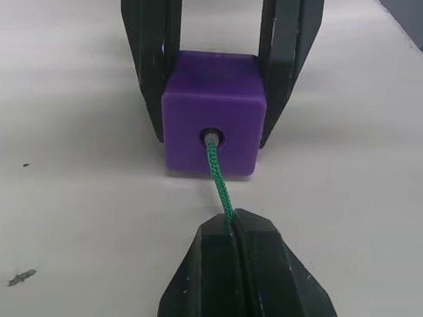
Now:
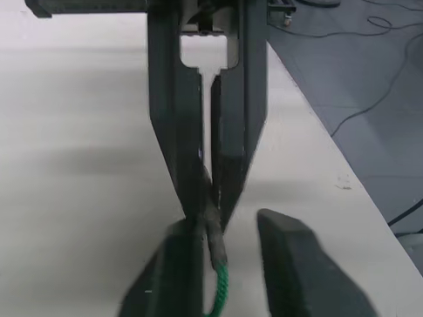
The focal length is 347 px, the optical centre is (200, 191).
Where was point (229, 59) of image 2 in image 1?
moved
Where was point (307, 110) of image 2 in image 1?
[407, 43]
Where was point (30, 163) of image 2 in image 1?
[63, 120]
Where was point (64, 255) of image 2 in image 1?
[115, 244]
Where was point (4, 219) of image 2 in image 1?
[37, 194]
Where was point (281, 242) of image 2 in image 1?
on the gripper
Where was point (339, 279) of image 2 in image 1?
on the gripper
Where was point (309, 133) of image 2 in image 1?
[414, 74]
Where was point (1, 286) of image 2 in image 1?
[39, 285]
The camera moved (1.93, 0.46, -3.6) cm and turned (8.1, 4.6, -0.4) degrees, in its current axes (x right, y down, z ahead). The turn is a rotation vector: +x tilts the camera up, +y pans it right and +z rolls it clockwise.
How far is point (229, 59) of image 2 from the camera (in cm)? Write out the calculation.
Match in image 1: it moved, so can't triangulate
Depth ≈ 11.0 cm
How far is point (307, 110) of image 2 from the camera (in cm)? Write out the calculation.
Match in image 1: (407, 43)
Lens distortion: small
With the camera's turn undone = (407, 43) rotated by (-8.1, -4.6, 0.4) degrees = (363, 104)
Parallax in x = 363 - 307 = 56 px
Pixels from centre = 363 - 200 = 163 px
Depth = (focal length · move right - pixels from centre · move ahead) / parallax = (347 · 1.93 - 163 · (-3.6)) / 56 = (669.71 - (-586.8)) / 56 = 1256.51 / 56 = 22.4 cm
